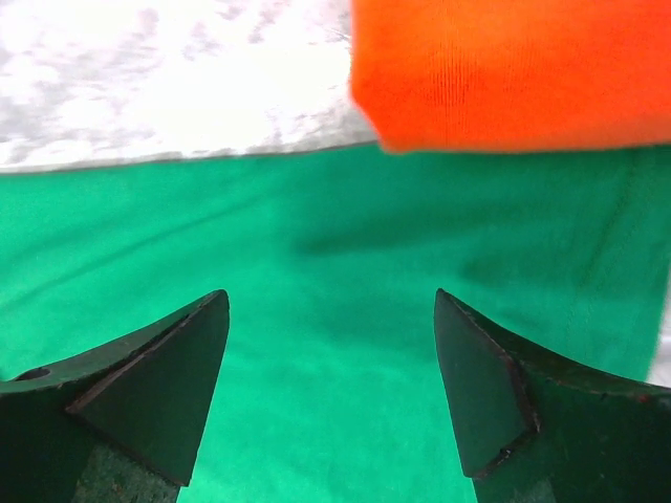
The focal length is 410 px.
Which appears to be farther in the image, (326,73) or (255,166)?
(255,166)

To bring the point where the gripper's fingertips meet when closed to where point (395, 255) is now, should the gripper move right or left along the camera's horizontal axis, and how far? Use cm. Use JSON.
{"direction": "right", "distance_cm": 2.6}

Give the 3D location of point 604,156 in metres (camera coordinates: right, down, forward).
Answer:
(0.085, -0.031, 0.134)

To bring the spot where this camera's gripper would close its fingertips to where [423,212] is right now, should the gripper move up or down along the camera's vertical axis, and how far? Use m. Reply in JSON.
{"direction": "up", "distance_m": 0.033}

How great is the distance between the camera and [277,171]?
0.17 metres

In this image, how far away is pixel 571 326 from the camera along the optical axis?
161mm

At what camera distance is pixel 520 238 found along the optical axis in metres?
0.15

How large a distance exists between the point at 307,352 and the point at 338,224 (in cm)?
6.8

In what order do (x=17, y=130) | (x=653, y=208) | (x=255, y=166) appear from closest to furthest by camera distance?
(x=653, y=208)
(x=255, y=166)
(x=17, y=130)

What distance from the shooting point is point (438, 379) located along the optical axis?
189 mm

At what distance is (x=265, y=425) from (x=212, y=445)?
4.7 centimetres

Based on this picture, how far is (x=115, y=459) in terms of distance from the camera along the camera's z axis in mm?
77

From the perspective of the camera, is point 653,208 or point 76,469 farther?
point 653,208

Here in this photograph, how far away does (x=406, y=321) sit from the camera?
0.18 m

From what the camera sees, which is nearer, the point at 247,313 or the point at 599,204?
the point at 599,204

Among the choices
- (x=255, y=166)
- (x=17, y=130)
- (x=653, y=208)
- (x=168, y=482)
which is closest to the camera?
(x=168, y=482)

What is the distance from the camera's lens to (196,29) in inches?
5.89

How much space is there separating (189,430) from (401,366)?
0.339 feet

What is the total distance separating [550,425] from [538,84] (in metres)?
0.06

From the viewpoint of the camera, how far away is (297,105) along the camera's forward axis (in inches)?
6.01

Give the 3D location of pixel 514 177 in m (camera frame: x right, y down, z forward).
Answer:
(0.060, -0.025, 0.144)

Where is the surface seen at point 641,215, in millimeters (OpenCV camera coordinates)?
(101, -12, 139)

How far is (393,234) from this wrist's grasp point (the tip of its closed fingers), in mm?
38

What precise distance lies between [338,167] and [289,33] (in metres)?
0.05

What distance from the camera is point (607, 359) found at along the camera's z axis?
6.47 inches

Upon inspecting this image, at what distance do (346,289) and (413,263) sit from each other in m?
0.03

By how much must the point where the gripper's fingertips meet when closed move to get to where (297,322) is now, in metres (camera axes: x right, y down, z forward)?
(-0.016, 0.015, 0.041)
